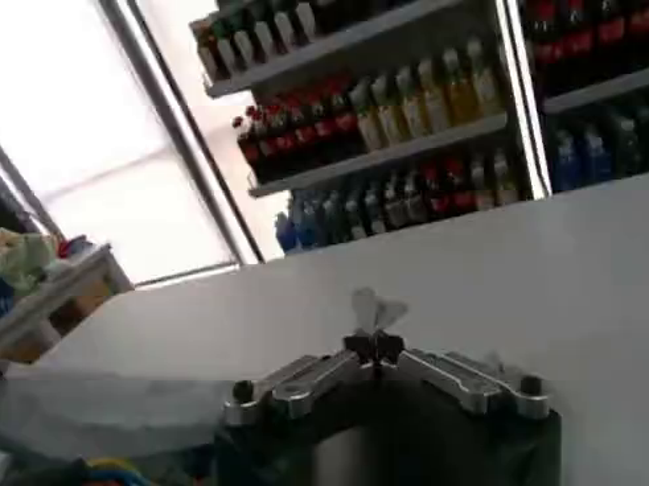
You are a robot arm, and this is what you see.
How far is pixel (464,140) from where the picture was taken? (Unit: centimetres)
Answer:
Approx. 147.1 cm
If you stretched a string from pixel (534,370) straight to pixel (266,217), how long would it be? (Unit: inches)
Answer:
Approx. 83.6 in
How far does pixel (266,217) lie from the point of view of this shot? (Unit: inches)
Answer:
Approx. 94.1 in
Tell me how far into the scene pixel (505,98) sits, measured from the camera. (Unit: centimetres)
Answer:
Approx. 118.0 cm
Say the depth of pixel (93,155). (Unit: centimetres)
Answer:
Approx. 260.0 cm
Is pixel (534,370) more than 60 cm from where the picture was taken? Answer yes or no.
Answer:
No
